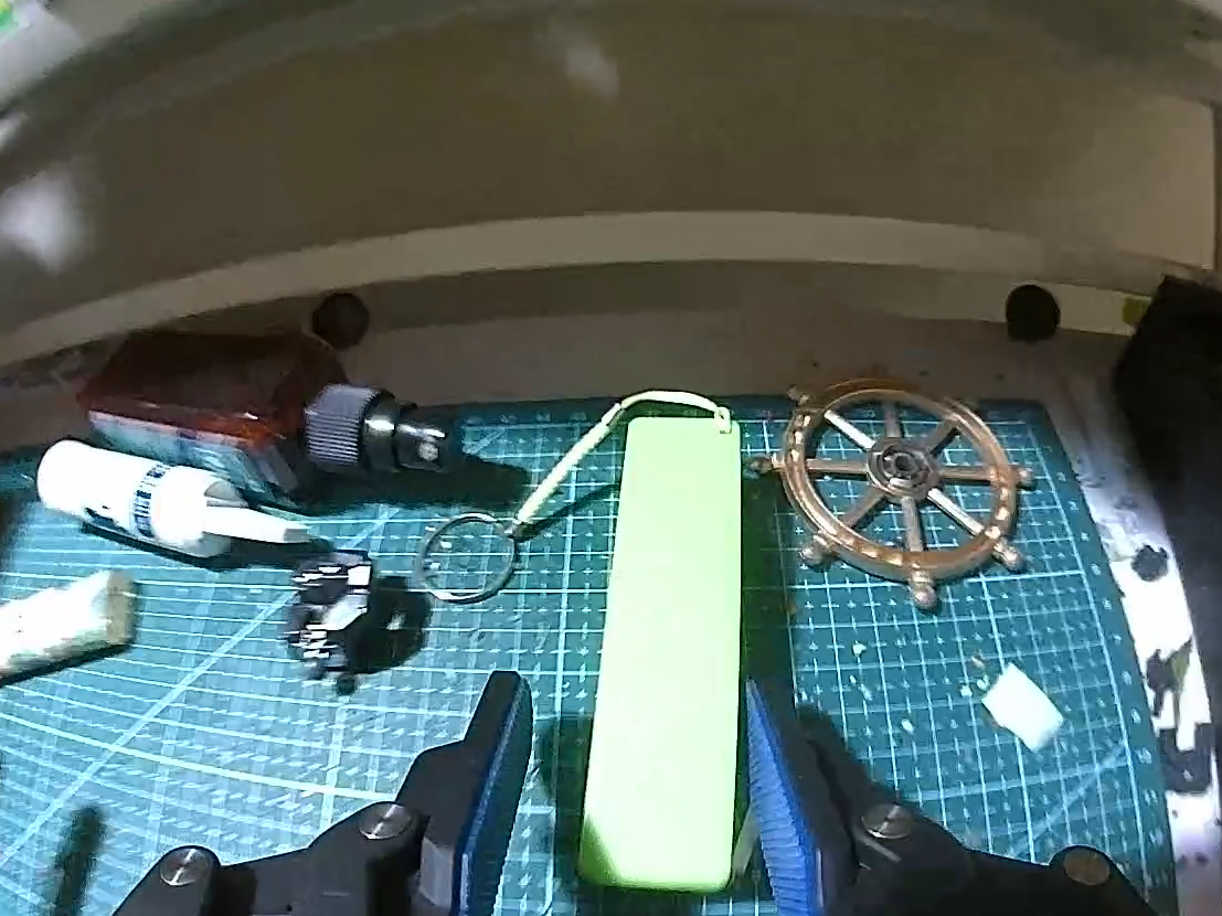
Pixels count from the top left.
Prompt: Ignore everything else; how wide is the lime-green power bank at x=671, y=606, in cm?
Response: approx. 2.3 cm

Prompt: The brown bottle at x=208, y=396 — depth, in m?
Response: approx. 0.153 m

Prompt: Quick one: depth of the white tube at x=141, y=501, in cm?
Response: approx. 14.9 cm

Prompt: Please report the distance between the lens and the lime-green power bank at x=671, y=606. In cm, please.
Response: approx. 12.0 cm

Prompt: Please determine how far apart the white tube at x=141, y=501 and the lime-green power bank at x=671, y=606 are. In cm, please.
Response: approx. 14.4 cm

